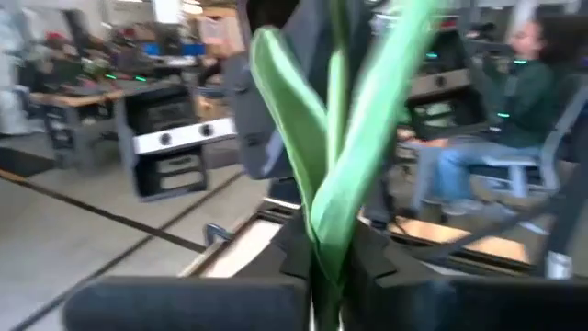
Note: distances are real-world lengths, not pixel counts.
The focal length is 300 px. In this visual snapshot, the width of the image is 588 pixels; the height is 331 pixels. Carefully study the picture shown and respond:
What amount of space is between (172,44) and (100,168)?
191.5 centimetres

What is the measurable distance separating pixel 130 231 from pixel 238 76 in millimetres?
2589

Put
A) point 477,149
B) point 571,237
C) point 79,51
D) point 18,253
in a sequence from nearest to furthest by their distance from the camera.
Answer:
point 571,237
point 477,149
point 18,253
point 79,51

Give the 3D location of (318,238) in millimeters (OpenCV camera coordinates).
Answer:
(6, 19, 82)

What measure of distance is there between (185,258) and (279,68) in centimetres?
217.7

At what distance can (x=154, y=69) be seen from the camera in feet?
12.866

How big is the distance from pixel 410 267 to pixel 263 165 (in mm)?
80

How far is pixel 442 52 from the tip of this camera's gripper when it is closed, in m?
0.118

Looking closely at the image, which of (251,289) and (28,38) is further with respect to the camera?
(28,38)

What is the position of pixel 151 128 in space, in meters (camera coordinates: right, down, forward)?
(-0.077, -0.021, 0.158)

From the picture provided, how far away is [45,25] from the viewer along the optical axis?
3.650 meters

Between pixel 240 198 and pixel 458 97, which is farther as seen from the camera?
pixel 240 198

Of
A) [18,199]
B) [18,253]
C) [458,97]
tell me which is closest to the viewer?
[458,97]

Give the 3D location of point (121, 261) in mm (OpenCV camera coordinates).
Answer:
(-1184, 636, 2008)

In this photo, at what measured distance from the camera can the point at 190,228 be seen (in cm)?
236.7

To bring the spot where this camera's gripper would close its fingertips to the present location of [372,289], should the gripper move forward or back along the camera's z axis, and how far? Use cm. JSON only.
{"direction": "back", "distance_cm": 5.0}

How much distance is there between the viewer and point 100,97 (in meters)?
3.024

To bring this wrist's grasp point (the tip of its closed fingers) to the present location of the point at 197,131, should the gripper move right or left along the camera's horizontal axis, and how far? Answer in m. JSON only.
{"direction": "left", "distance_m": 0.059}

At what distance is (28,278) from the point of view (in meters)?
1.876

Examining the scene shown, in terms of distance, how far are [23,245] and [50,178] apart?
1.225 metres

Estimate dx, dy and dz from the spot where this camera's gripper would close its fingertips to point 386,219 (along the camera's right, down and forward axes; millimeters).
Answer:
(218, 110, 640)

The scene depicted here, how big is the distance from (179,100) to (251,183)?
115.38 inches

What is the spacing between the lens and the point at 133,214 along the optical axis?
8.354 feet

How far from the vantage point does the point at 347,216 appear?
81mm

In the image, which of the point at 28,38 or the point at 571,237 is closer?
the point at 571,237

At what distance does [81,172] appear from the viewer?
329.0cm

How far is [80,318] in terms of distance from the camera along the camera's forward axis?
36 millimetres
